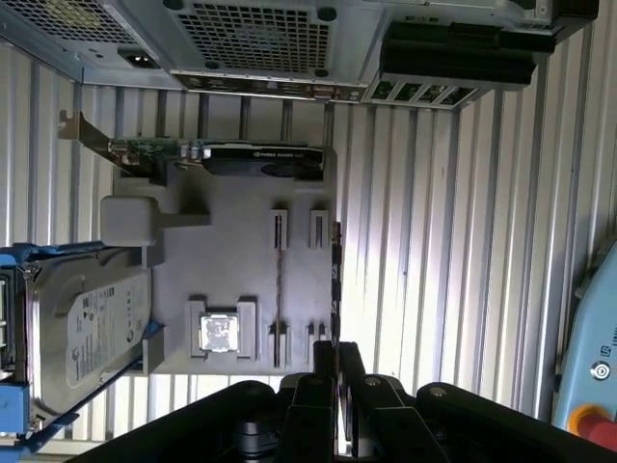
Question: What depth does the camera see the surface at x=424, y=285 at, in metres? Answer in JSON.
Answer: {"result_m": 0.366}

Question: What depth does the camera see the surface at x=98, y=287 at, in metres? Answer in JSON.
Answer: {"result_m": 0.268}

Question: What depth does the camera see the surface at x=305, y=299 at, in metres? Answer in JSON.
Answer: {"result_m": 0.357}

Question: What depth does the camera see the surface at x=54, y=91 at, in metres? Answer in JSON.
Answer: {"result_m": 0.350}

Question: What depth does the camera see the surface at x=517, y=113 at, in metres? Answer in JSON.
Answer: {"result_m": 0.358}

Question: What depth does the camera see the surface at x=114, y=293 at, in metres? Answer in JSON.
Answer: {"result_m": 0.288}

